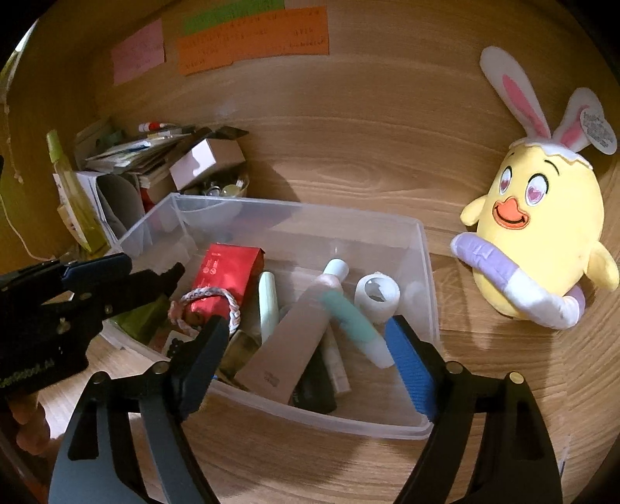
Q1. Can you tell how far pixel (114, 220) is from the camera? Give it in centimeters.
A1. Somewhere near 21.7 centimeters.

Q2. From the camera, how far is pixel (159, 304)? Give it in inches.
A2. The camera is 7.0 inches from pixel (159, 304).

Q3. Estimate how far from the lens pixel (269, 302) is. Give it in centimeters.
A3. It's 19.1 centimeters away.

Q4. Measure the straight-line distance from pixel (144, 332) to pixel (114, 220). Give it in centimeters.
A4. My estimate is 15.8 centimeters.

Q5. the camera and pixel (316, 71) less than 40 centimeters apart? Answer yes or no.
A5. yes

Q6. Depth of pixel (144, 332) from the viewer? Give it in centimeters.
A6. Somewhere near 15.6 centimeters.

